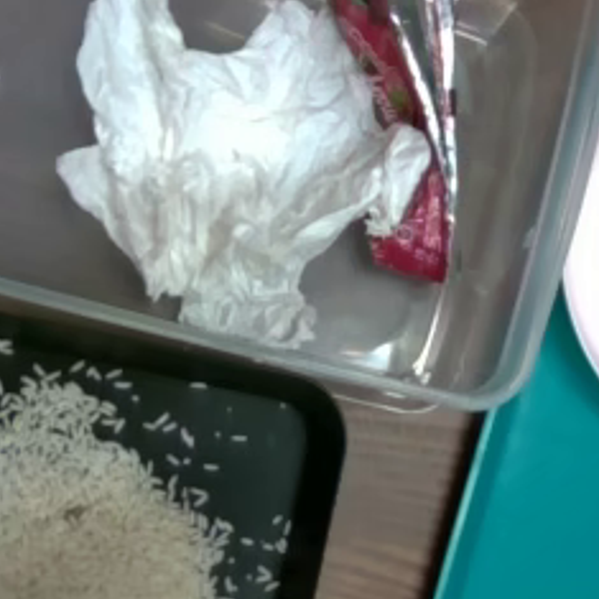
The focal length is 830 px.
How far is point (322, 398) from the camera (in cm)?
35.7
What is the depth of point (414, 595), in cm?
37.5
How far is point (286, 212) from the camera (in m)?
0.33
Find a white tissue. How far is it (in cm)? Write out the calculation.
Position in the image: (240, 159)
Edges: (94, 125), (405, 204)
Span in the image = √((405 − 94)² + (204 − 125)²) = 321 px
Actual span ≈ 12.5 cm
Distance from the camera = focal length × actual span ÷ span in the image = 830 × 12.5 ÷ 321 = 32.3 cm
